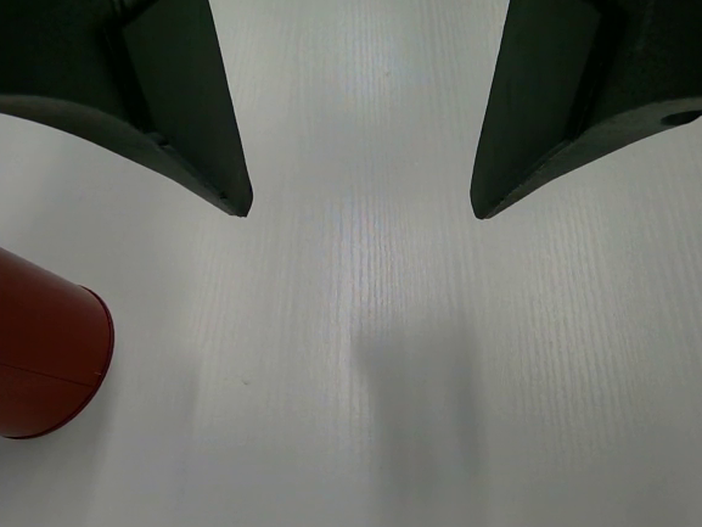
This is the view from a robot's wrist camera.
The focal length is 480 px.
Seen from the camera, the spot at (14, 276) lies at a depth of 20.4 centimeters.
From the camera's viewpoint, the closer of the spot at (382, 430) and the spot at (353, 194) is the spot at (382, 430).
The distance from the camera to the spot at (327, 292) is 24.1 centimeters.
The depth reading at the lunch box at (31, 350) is 20.7 centimeters.
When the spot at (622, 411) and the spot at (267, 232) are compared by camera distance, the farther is the spot at (267, 232).
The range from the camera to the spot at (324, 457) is 21.0 centimeters.
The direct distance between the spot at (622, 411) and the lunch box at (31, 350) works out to 25.4 centimeters.
